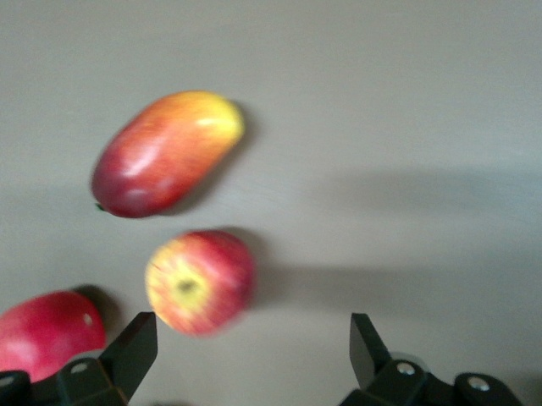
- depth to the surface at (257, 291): 266 mm.
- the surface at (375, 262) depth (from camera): 249 mm.
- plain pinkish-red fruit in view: Yes.
